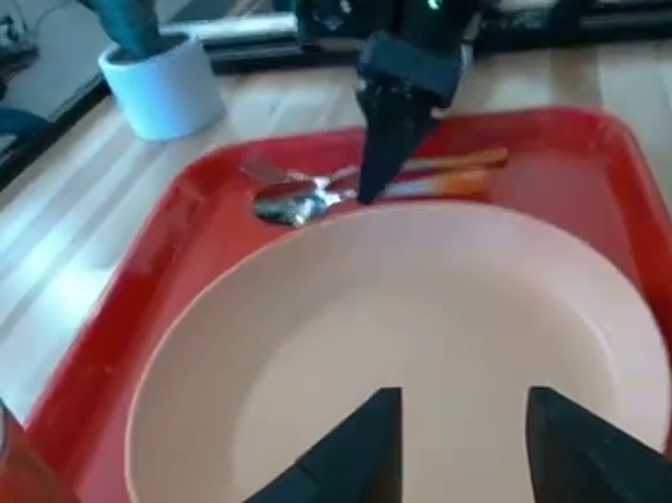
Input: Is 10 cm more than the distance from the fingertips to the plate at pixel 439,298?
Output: no
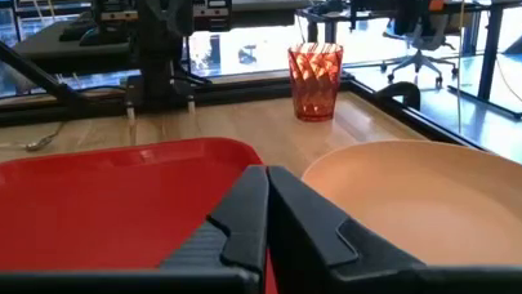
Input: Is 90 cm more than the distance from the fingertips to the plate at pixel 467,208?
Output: yes
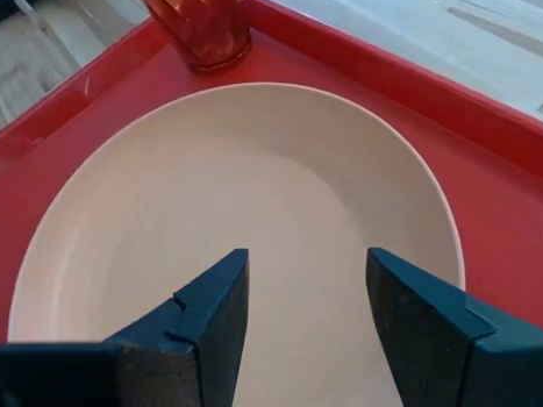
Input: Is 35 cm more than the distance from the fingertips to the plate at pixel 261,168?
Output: yes
